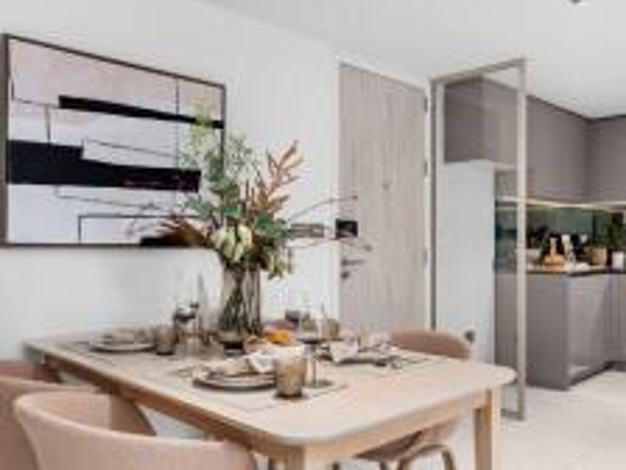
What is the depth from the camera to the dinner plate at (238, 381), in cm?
170.1
